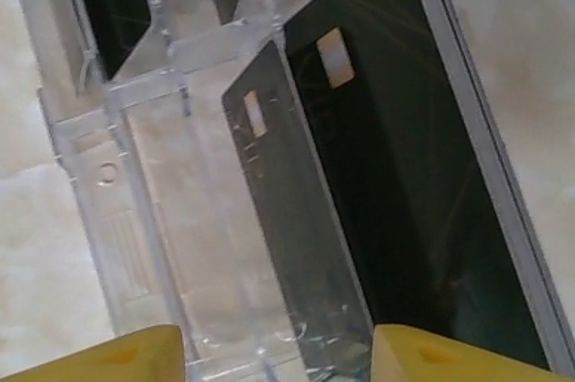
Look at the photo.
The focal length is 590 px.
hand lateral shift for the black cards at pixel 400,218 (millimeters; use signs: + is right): 24
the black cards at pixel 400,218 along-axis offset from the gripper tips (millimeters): 27
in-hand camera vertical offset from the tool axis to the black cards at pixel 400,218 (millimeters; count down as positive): -8
